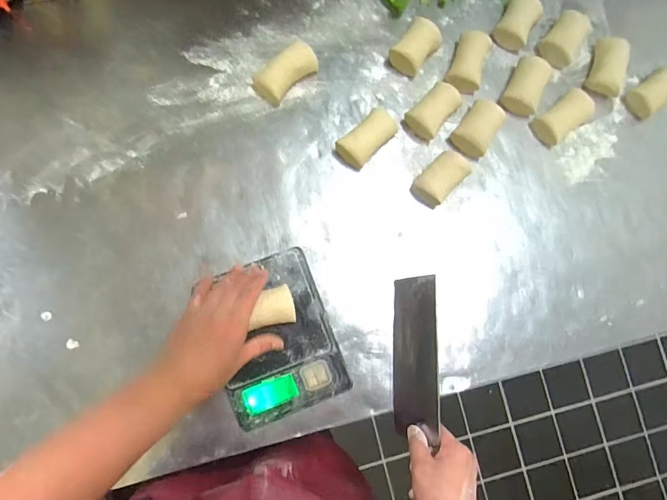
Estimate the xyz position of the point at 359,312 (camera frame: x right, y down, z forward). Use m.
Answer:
(0.038, 0.089, 0.552)

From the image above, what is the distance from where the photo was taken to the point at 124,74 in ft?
1.89

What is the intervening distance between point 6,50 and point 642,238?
0.95 metres

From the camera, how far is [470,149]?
1.890ft

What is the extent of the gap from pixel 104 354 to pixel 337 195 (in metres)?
0.38

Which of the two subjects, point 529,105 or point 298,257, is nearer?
point 298,257

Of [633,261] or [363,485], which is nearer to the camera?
[633,261]

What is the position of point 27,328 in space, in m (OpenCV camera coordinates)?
(-0.406, 0.106, 0.534)

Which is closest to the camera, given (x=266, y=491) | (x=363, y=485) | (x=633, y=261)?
(x=266, y=491)

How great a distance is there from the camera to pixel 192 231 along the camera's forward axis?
552 mm

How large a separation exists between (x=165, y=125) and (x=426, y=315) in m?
0.44

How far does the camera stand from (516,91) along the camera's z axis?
0.58 meters

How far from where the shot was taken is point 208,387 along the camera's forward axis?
400mm

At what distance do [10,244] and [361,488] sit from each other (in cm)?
61.9

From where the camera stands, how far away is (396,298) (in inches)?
21.50

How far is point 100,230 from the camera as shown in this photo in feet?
1.80

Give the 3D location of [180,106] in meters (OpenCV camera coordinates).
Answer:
(-0.217, -0.203, 0.580)

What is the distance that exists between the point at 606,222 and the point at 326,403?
0.49 meters

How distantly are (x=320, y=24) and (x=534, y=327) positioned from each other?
547 millimetres

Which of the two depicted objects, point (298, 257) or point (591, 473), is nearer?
point (298, 257)

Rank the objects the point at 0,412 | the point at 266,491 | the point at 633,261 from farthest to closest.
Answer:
the point at 633,261 → the point at 0,412 → the point at 266,491

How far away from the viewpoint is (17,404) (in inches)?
20.18

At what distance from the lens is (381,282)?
55.6 cm
